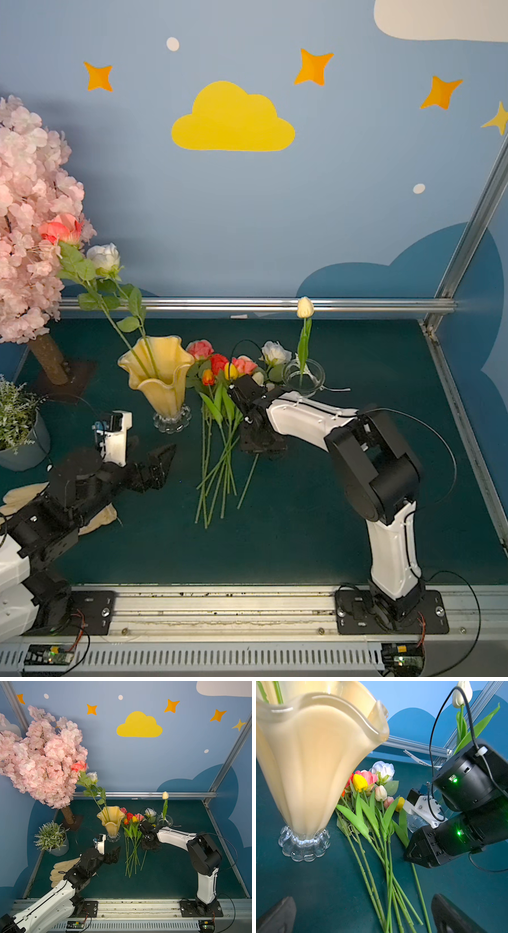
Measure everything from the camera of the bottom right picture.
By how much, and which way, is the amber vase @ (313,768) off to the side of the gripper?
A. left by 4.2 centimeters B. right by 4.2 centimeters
A
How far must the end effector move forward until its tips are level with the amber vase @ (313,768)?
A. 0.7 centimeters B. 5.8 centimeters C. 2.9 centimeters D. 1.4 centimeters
B
